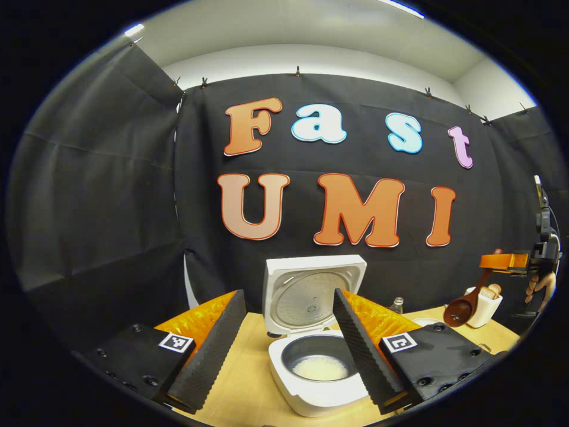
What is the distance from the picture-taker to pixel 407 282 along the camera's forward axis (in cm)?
66.0

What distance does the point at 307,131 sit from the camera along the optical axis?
29.17 inches

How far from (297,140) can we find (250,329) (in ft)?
2.950

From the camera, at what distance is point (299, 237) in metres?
0.754

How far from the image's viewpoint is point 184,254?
2.766 feet

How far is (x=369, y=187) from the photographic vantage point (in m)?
0.695

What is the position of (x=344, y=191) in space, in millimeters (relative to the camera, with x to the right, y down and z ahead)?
(233, -96, 713)

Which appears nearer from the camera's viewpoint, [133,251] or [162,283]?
[133,251]

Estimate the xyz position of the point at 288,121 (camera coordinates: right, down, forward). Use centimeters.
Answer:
(1.6, -46.7, 75.6)

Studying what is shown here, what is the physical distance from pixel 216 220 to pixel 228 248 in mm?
161

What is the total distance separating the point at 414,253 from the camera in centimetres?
65.9

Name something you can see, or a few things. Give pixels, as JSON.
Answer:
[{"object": "table", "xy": [245, 379]}]

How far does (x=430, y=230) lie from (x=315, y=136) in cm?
69.0

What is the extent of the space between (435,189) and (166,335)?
94.4 centimetres

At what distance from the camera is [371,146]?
695 millimetres

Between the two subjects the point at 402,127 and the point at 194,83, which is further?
the point at 194,83

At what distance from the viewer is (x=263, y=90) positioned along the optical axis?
2.539 ft

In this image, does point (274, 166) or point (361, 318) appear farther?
point (274, 166)
